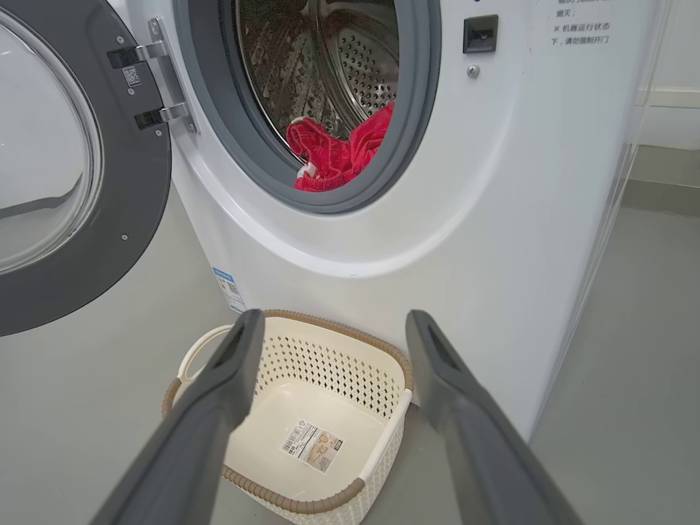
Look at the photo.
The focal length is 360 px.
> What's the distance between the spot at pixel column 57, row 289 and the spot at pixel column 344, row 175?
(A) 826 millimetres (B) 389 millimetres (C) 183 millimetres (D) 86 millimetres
B
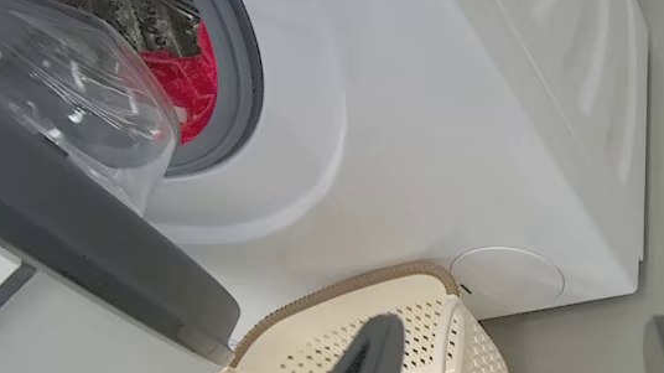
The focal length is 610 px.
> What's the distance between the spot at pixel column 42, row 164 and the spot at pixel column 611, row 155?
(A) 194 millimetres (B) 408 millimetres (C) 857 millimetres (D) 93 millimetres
B
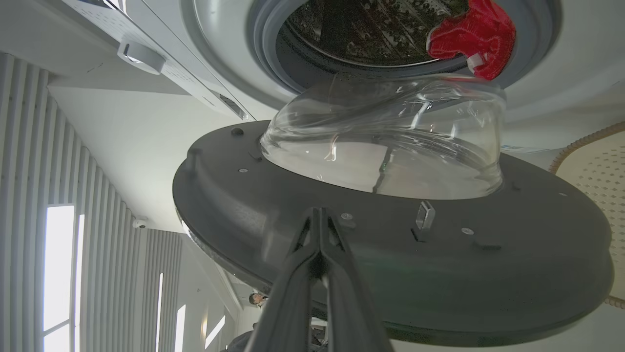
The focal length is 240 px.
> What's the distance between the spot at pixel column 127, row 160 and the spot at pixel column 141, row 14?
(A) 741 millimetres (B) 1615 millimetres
B
